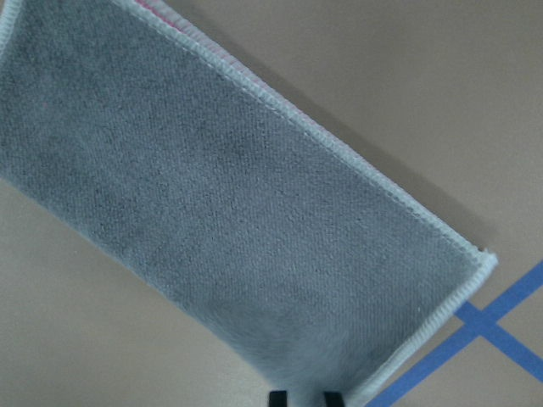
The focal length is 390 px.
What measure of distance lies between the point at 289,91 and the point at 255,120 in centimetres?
2.0

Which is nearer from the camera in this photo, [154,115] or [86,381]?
[154,115]

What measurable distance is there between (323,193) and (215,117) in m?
0.061

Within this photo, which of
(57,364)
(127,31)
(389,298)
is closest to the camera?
(127,31)

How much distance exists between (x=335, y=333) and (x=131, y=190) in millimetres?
126

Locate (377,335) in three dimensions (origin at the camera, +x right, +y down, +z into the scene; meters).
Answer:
(0.054, 0.067, 0.198)

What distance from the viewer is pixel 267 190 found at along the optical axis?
18.5 centimetres

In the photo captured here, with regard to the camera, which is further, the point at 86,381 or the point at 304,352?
the point at 86,381

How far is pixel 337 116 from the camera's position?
6.99 inches

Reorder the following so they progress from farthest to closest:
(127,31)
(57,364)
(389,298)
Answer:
(57,364) → (389,298) → (127,31)

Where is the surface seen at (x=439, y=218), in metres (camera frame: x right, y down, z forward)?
(0.080, 0.008, 0.186)

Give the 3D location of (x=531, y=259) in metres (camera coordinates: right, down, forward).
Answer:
(0.124, 0.027, 0.187)

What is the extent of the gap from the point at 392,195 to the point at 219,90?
0.302 feet

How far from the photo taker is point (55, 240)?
22.1 centimetres

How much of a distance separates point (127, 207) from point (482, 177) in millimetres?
170

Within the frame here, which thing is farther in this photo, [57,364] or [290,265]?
[57,364]

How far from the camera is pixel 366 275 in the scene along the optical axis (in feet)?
0.624

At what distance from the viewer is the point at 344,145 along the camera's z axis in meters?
0.178

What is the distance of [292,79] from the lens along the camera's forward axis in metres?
0.175

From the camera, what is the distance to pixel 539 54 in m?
0.160

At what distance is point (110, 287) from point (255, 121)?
13.1 cm

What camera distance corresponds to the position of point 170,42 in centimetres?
17.0

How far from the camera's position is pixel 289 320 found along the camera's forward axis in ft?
0.661
